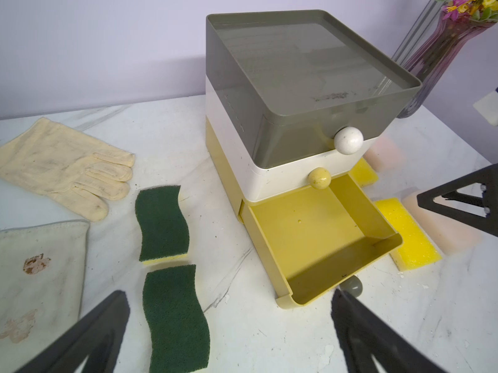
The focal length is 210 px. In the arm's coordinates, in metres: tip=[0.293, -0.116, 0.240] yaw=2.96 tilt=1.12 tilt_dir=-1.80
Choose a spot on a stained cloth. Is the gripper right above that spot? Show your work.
Stained cloth: at (19, 281)
Where the gripper would land: (215, 335)
Error right in the image ~ -0.263 m
Error up in the image ~ 0.054 m
Image right, in the arm's axes = (cos(yaw), sin(yaw)) = (cos(2.96), sin(2.96)) = (-0.984, 0.181)
Image up, in the arm's axes = (-sin(yaw), cos(yaw)) = (-0.181, -0.984)
Move = error right * image right + error up * image up = -0.263 * (-0.984, 0.181) + 0.054 * (-0.181, -0.984) = (0.249, -0.101) m
Target = tip + move = (0.293, -0.116) + (0.249, -0.101) = (0.542, -0.217) m
Distance to move = sqrt(0.249**2 + (-0.101)**2) = 0.269 m
Lined up (within 0.02 m)? 0.269 >= 0.02, so no
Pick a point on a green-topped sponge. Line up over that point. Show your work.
Green-topped sponge: at (176, 320)
Where the gripper would land: (215, 335)
Error right in the image ~ -0.049 m
Error up in the image ~ 0.013 m
Image right, in the arm's axes = (cos(yaw), sin(yaw)) = (cos(2.96), sin(2.96)) = (-0.984, 0.181)
Image up, in the arm's axes = (-sin(yaw), cos(yaw)) = (-0.181, -0.984)
Move = error right * image right + error up * image up = -0.049 * (-0.984, 0.181) + 0.013 * (-0.181, -0.984) = (0.046, -0.022) m
Target = tip + move = (0.293, -0.116) + (0.046, -0.022) = (0.339, -0.138) m
Distance to move = sqrt(0.046**2 + (-0.022)**2) = 0.051 m
Lined up to begin with (within 0.02 m)? 0.051 >= 0.02, so no
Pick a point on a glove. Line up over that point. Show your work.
Glove: at (58, 165)
Where the gripper would land: (215, 335)
Error right in the image ~ -0.293 m
Error up in the image ~ 0.236 m
Image right, in the arm's axes = (cos(yaw), sin(yaw)) = (cos(2.96), sin(2.96)) = (-0.984, 0.181)
Image up, in the arm's axes = (-sin(yaw), cos(yaw)) = (-0.181, -0.984)
Move = error right * image right + error up * image up = -0.293 * (-0.984, 0.181) + 0.236 * (-0.181, -0.984) = (0.246, -0.285) m
Target = tip + move = (0.293, -0.116) + (0.246, -0.285) = (0.539, -0.401) m
Distance to move = sqrt(0.246**2 + (-0.285)**2) = 0.376 m
Lined up to begin with (within 0.02 m)? 0.376 >= 0.02, so no
